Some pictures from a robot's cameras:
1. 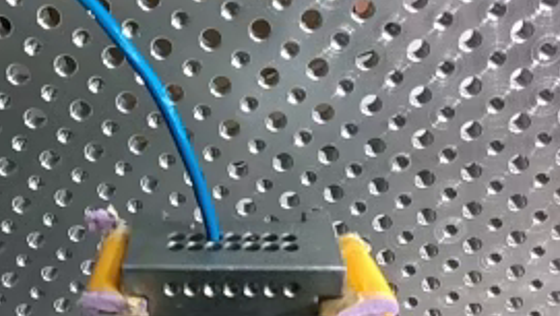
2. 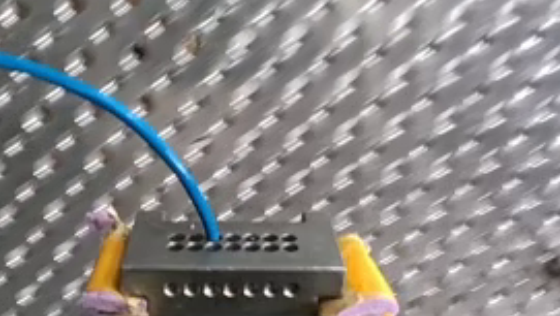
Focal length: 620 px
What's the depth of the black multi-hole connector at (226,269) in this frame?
5.3 inches.
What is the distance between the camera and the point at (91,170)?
It's roughly 9.6 inches from the lens.
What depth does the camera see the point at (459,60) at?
Depth: 9.6 inches.
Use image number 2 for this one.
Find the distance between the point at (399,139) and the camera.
It's about 10.0 inches away.
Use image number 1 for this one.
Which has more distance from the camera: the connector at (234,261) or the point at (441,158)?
I think the point at (441,158).
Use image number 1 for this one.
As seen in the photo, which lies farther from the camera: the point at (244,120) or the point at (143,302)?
The point at (244,120) lies farther out.
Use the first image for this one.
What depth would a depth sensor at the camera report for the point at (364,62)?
Close to 10.2 inches.
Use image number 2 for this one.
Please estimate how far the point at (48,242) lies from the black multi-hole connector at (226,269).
Somewhere around 5.8 inches.
